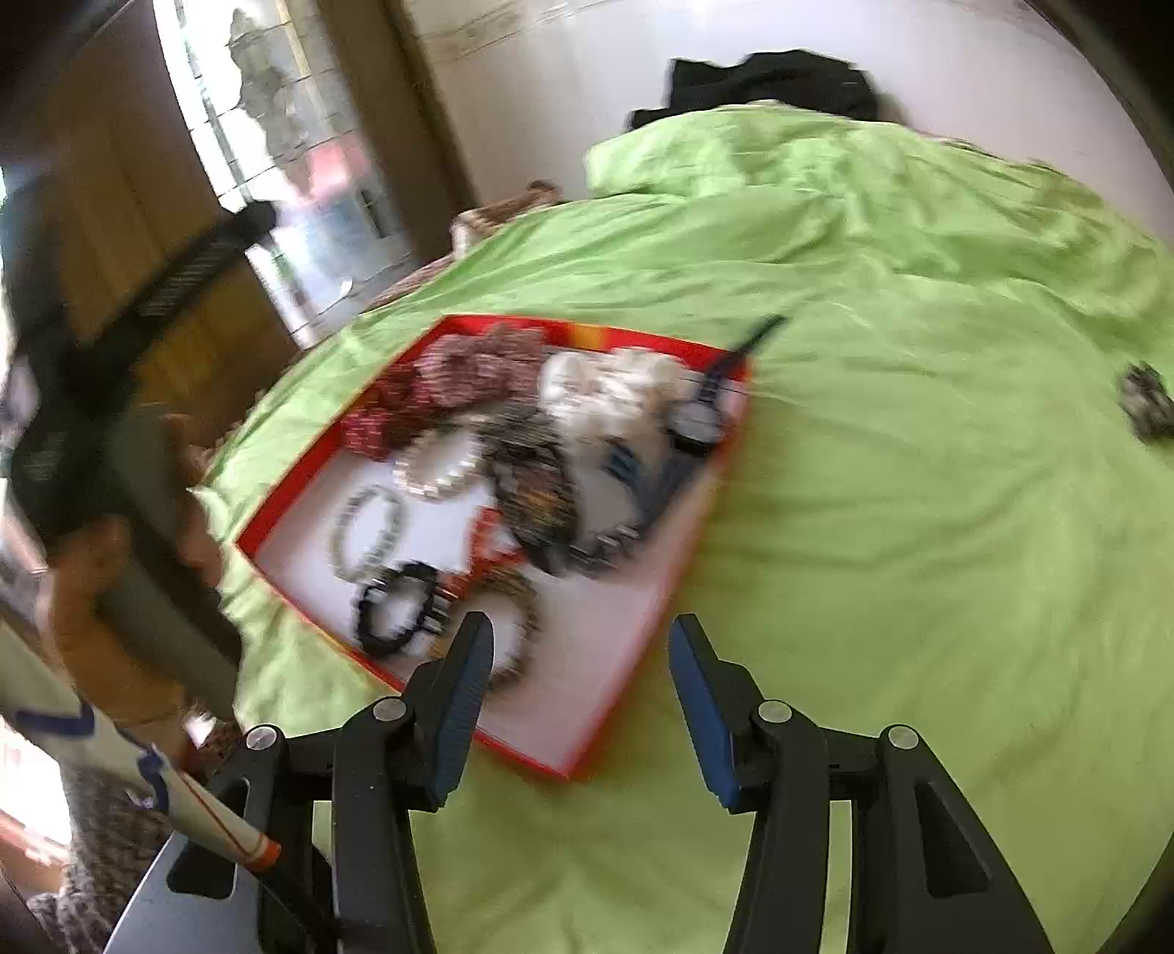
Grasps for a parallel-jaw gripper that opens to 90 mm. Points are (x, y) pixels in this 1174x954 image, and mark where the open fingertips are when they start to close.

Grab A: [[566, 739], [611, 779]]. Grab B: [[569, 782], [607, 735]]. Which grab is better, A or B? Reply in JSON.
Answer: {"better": "A", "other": "too_narrow"}

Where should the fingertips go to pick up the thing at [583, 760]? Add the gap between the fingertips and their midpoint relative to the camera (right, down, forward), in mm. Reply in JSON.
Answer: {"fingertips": [[615, 631], [662, 668]], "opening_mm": 27, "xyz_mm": [25, 60, 183]}

